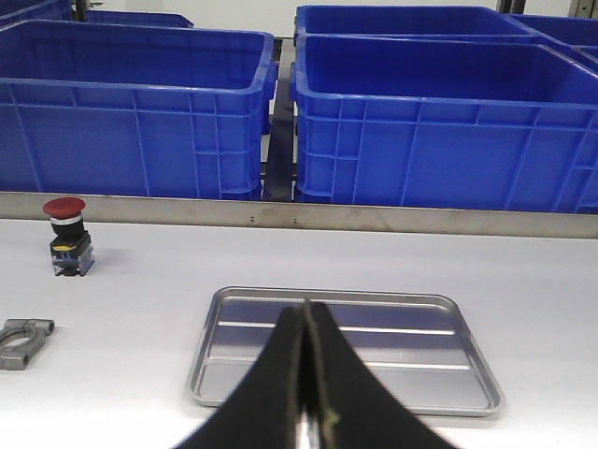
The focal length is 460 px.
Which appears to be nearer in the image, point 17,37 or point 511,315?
point 511,315

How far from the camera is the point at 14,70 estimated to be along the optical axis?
2.445 feet

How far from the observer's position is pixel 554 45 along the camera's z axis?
75.6 centimetres

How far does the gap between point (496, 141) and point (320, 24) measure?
25.75 inches

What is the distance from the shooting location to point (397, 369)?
0.378m

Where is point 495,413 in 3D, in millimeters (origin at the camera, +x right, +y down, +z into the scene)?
(147, 148, 343)

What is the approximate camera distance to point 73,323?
1.373ft

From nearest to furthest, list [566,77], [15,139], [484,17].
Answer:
[15,139], [566,77], [484,17]

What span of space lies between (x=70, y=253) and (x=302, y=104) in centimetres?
30.3

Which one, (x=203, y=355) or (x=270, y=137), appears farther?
(x=270, y=137)

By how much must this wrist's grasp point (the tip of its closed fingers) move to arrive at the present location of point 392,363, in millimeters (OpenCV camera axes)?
(77, 92, 267)

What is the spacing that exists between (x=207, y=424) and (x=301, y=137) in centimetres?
53.5

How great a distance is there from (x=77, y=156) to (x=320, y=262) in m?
0.330

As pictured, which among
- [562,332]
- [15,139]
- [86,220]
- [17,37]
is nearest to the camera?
[562,332]

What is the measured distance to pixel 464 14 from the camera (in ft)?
3.495

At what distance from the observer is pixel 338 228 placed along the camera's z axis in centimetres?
61.5

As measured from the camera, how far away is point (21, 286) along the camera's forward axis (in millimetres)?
467

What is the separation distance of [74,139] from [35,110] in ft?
0.168

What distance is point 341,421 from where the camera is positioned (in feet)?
0.221

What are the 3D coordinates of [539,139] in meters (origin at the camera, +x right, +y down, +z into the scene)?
(0.288, -0.088, 0.550)

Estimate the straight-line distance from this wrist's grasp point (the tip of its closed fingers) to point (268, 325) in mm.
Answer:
315

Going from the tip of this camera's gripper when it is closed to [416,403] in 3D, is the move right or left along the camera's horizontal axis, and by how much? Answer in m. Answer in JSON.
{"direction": "right", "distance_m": 0.087}

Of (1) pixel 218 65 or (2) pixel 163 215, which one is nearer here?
(2) pixel 163 215

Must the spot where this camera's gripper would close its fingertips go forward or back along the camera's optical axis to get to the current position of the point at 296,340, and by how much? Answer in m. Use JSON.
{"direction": "back", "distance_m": 0.023}

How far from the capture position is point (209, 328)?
0.411 metres

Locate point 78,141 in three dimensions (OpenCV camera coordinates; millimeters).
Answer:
(-265, -88, 565)

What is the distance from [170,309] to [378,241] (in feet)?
0.887
